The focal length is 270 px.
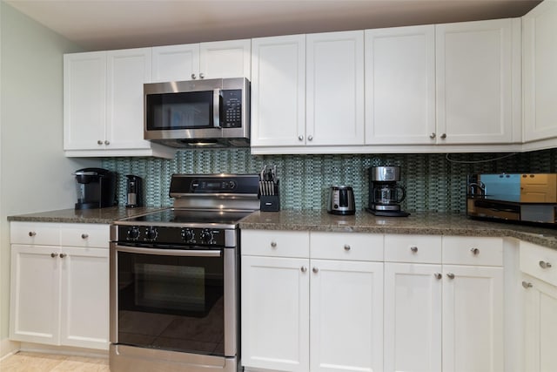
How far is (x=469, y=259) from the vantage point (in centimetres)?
142

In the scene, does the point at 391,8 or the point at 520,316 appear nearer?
the point at 520,316

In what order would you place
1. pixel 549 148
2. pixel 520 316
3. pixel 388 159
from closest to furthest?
pixel 520 316
pixel 549 148
pixel 388 159

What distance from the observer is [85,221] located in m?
1.74

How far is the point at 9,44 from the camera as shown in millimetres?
1802

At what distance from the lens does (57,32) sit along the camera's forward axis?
6.94 ft

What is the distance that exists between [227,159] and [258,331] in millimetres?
1317

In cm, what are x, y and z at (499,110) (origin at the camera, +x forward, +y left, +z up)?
(168, -136, 47)

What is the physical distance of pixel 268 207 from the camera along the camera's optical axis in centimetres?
202

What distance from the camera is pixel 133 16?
187 cm

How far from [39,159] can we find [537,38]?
3.31m

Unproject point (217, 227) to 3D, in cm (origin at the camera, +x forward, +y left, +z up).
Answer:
(155, 35, -24)

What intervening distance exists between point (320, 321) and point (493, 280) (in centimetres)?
92

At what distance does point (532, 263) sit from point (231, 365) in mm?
1610

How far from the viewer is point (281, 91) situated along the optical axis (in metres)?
1.88

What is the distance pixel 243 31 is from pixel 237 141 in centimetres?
83

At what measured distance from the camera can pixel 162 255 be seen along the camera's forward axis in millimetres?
1598

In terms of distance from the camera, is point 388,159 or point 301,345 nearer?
point 301,345

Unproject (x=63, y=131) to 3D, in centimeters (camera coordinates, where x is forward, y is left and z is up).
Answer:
(217, 171, 44)

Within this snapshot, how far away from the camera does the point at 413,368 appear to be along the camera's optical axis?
145 centimetres

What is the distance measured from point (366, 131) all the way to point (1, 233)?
2472mm

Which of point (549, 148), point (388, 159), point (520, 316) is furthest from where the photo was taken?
point (388, 159)
